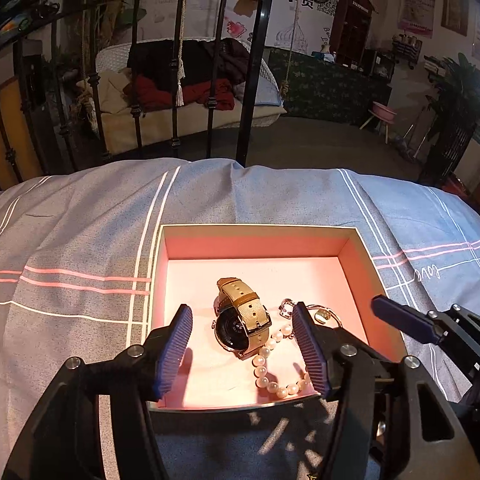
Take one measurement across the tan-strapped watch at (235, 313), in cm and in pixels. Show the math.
Real span ≈ 5.9 cm
Opposite edges: (217, 282), (256, 350)
Span in the image = √((256 - 217)² + (350 - 282)²) = 78 px
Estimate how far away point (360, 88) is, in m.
1.903
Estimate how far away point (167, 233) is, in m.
0.193
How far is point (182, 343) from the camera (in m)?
0.100
